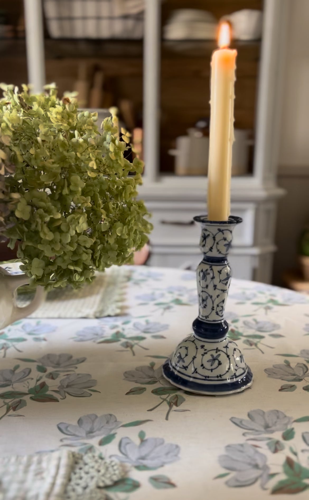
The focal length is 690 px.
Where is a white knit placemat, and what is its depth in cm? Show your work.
Position in the image: (88, 298)
Edges: (29, 317), (124, 286)
Size in pixels = sqrt((124 - 29)^2 + (317 - 286)^2) = 100 px
Real size: about 16.0 cm
Depth = focal length * real size / size in pixels = 690 * 16.0 / 100 = 110.4 cm
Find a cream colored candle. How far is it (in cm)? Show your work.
Position in the image: (221, 127)
Edges: (217, 220), (224, 22)
Size in pixels = sqrt((224 - 217)^2 + (220 - 22)^2) = 198 px
Real size: about 22.8 cm
Depth = focal length * real size / size in pixels = 690 * 22.8 / 198 = 79.5 cm
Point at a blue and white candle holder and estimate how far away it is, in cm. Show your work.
Position in the image: (211, 326)
Edges: (206, 394), (217, 221)
Size in pixels = sqrt((217 - 206)^2 + (394 - 221)^2) = 173 px
Real size: about 20.5 cm
Depth = focal length * real size / size in pixels = 690 * 20.5 / 173 = 81.8 cm
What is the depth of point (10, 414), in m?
0.776
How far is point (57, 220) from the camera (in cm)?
76.5
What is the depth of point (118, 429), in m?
0.752
